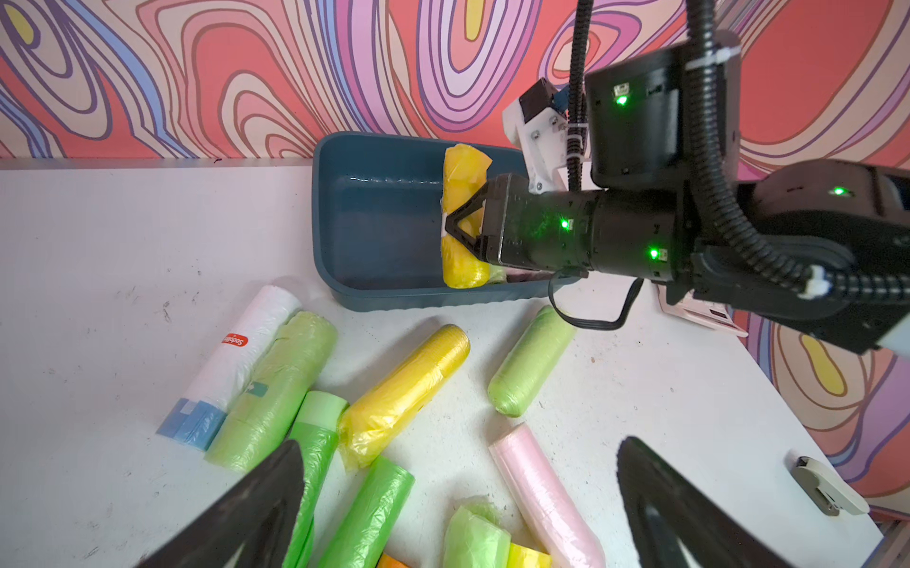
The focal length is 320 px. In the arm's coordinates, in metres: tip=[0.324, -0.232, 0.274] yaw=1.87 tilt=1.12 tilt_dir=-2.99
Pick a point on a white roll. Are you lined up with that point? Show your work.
White roll: at (236, 353)
Where the gripper would land if lowered vertically: (378, 503)
Offset right in the image ≈ -0.144 m
Offset up in the image ≈ 0.106 m
Image right, in the arm's axes = (cos(yaw), sin(yaw)) = (cos(1.87), sin(1.87)) = (-0.295, 0.956)
Image up, in the arm's axes = (-sin(yaw), cos(yaw)) = (-0.956, -0.295)
Move = offset right * image right + offset up * image up = -0.144 * (-0.295, 0.956) + 0.106 * (-0.956, -0.295) = (-0.059, -0.169) m
New position = tip + move = (0.324, -0.232) + (-0.059, -0.169) = (0.265, -0.401) m
Length of the move = sqrt((-0.059)^2 + (-0.169)^2) = 0.179 m
Lined up (within 0.02 m)? 0.179 >= 0.02, so no
